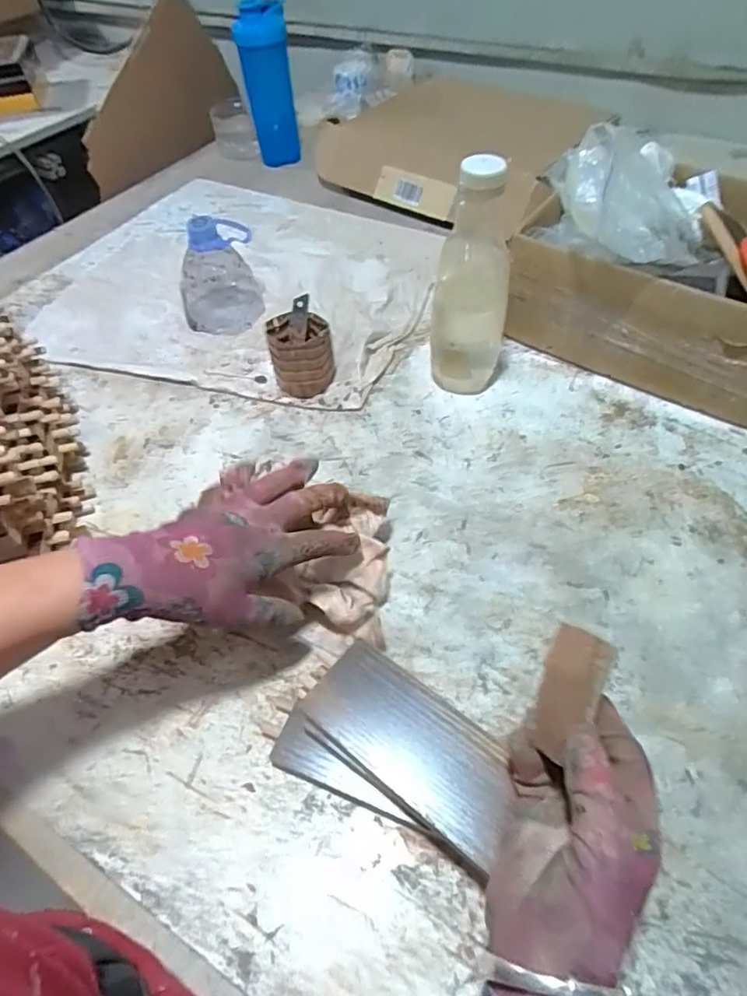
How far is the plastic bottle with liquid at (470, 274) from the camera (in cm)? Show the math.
Edges: (486, 152), (459, 395)
True span ≈ 24.1 cm
Apparent span = √((486 - 459)² + (395 - 152)²) = 244 px
Focal length ≈ 570 px
Depth = focal length · true span / apparent span = 570 · 24.1 / 244 = 56.3 cm
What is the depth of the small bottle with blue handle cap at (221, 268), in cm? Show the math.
Edges: (220, 218), (220, 335)
True span ≈ 14.4 cm
Apparent span = 335 - 218 = 117 px
Depth = focal length · true span / apparent span = 570 · 14.4 / 117 = 70.2 cm
